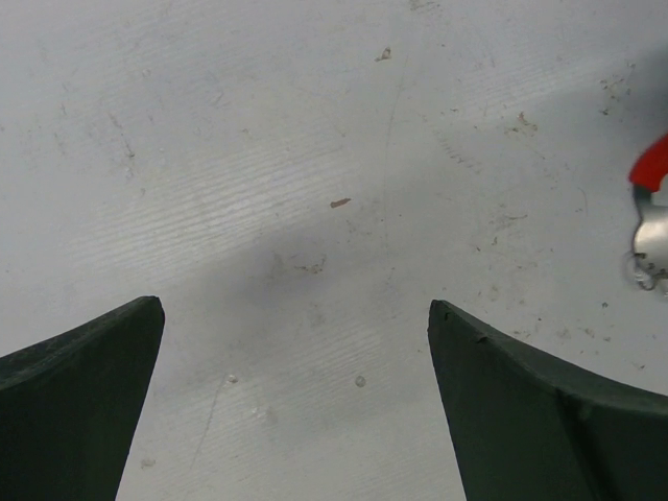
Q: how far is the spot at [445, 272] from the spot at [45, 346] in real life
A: 23.0 cm
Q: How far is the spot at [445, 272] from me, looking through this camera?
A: 28.3 cm
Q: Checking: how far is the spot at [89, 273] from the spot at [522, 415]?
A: 24.5 cm
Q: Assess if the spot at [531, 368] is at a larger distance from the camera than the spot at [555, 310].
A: No
